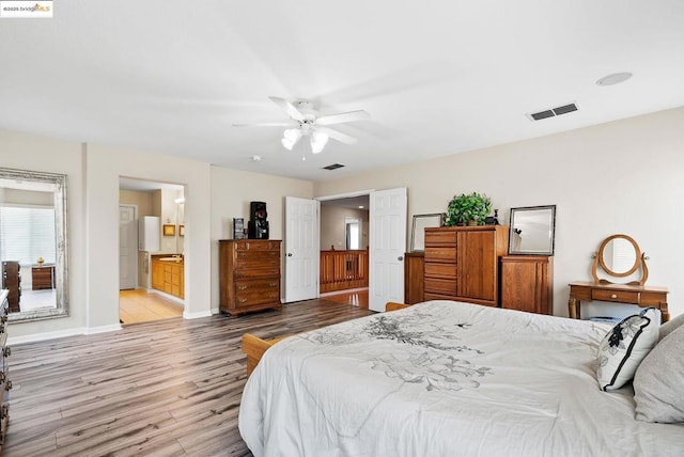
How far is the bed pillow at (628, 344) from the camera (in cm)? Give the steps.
Edge pixels: (656, 308), (601, 390)
Real size ≈ 39.8 cm
Size in the image = √((656 - 601)² + (390 - 308)²) = 99 px
Focal length ≈ 330 px
Distance from the camera = focal length × real size / size in the image = 330 × 39.8 / 99 = 132.7 cm
